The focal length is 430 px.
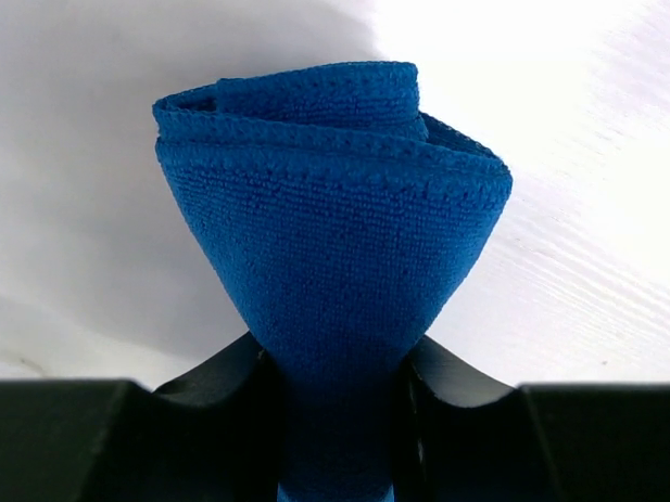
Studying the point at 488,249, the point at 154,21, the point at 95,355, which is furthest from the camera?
the point at 95,355

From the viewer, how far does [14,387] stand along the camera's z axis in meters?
0.036

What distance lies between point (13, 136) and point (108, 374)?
121 millimetres

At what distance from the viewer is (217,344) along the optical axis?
0.660 ft

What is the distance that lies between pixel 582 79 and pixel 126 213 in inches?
6.52

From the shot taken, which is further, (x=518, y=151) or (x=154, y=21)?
(x=518, y=151)

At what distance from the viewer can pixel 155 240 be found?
16.8cm

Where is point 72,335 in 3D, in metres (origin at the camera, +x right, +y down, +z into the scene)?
(-0.121, 0.039, 0.198)

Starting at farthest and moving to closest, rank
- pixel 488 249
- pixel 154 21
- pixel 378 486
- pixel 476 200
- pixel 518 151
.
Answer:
pixel 488 249, pixel 518 151, pixel 154 21, pixel 378 486, pixel 476 200

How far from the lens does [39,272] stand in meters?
0.176

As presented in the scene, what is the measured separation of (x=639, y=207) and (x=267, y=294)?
154mm

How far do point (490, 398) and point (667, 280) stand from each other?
6.58 inches

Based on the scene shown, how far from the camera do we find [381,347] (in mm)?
87

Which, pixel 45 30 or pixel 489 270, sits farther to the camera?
pixel 489 270

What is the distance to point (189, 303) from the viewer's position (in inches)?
7.34

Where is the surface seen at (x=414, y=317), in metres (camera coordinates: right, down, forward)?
(0.016, 0.013, 0.085)

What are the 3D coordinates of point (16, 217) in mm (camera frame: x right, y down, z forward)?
(-120, -13, 162)

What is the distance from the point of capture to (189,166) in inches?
2.90

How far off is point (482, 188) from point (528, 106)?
0.283ft

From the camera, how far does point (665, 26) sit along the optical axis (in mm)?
126

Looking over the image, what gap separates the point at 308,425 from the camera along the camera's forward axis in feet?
0.316

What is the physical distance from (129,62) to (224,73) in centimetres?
2.9

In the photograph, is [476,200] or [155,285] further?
[155,285]
